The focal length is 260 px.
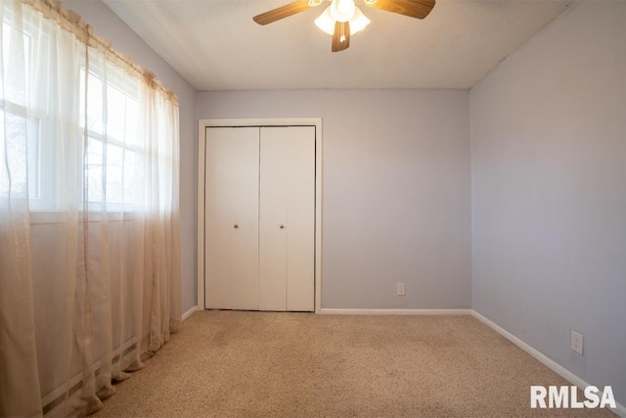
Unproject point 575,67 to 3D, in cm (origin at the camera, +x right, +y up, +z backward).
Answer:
(165, 89, -166)

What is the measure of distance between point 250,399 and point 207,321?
4.22 ft

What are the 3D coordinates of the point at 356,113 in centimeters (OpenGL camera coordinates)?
(48, 105, -287)

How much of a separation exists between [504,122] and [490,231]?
1.00 m

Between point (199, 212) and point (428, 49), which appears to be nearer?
point (428, 49)

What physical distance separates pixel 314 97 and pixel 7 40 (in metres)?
2.25

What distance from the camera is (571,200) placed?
1.69 metres

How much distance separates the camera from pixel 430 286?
283 cm

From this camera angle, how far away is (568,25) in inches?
67.2

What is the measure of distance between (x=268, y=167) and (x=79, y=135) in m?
1.66

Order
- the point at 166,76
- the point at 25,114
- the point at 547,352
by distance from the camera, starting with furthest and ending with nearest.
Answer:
the point at 166,76
the point at 547,352
the point at 25,114

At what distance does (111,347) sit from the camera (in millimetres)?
1557

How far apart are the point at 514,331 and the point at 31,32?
3632mm

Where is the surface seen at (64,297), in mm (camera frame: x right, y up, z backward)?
(-1225, -433, -1293)

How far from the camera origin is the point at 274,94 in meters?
2.89

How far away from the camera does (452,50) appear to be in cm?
217

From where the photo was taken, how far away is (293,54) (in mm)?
2221

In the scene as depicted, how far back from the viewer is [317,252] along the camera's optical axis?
286 centimetres

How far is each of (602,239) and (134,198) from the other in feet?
9.62

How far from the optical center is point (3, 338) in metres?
1.04

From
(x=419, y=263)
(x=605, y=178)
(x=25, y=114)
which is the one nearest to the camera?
(x=25, y=114)

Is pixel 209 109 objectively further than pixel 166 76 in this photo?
Yes

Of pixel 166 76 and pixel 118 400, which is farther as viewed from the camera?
pixel 166 76
